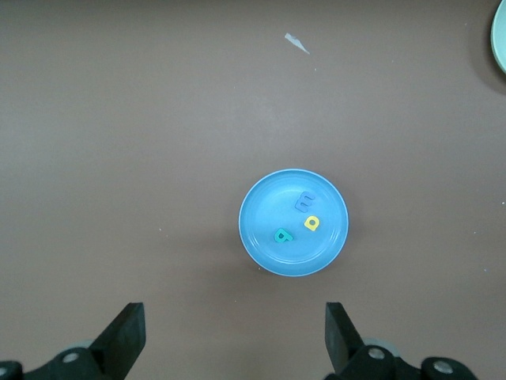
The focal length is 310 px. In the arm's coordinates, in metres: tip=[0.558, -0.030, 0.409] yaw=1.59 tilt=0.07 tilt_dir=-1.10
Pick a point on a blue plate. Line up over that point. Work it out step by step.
Blue plate: at (266, 210)
Spot straight below the gripper: (264, 200)
Error right in the picture ≈ 0.003 m
Error up in the picture ≈ -0.018 m
Picture right, in the arm's axes = (cos(yaw), sin(yaw)) = (cos(1.59), sin(1.59)) = (-0.019, 1.000)
Picture up, in the arm's axes = (-sin(yaw), cos(yaw)) = (-1.000, -0.019)
Move = error right × picture right + error up × picture up = 0.003 × (-0.019, 1.000) + (-0.018) × (-1.000, -0.019) = (0.018, 0.003) m
Target = tip + move = (0.558, -0.030) + (0.018, 0.003) = (0.576, -0.027) m
Distance to move = √(0.018² + 0.003²) = 0.018 m
Lined up to begin with (within 0.02 m)? 0.018 < 0.02, so yes
